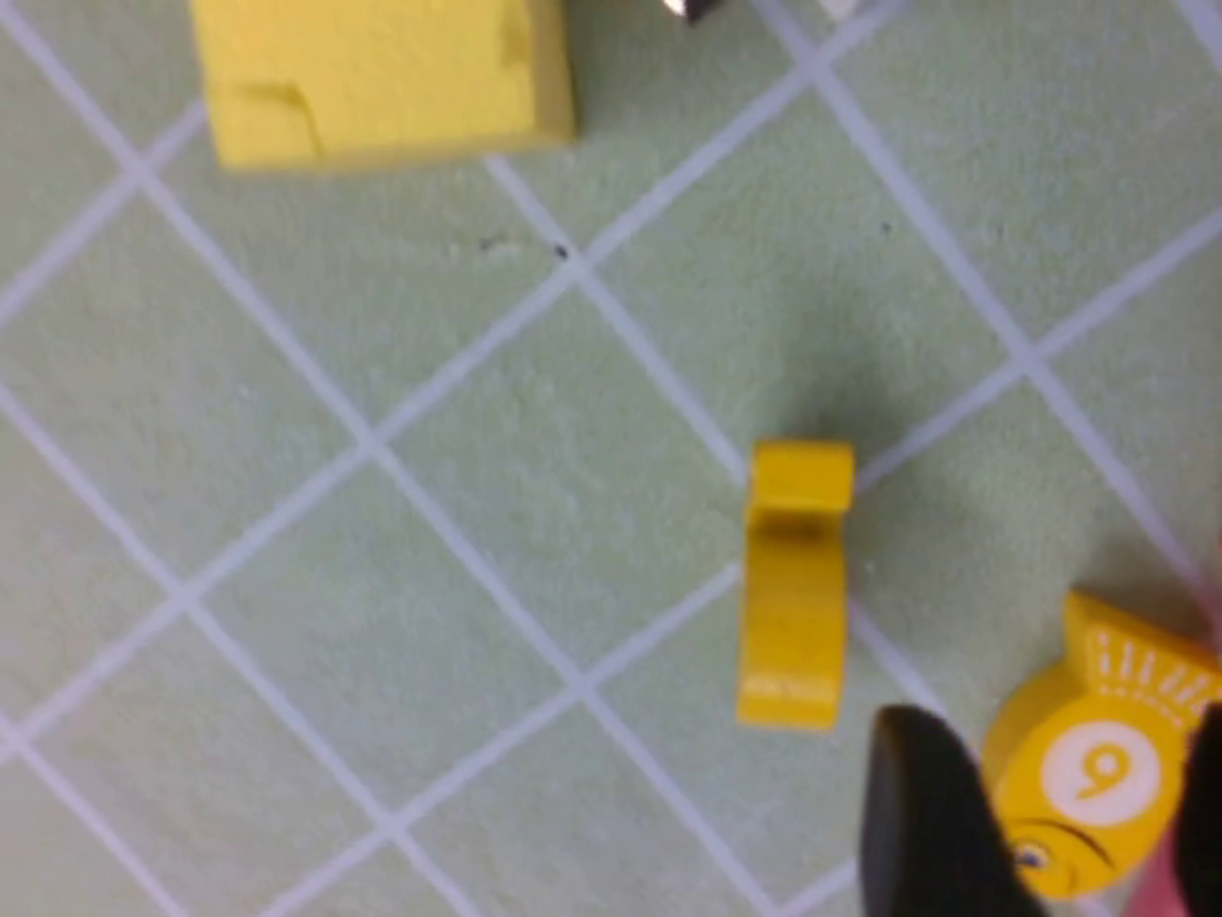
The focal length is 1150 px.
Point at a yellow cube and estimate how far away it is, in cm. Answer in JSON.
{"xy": [382, 77], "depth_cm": 11.9}
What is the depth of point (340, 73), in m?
0.119
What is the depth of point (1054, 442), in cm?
15.4
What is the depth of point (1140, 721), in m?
0.147
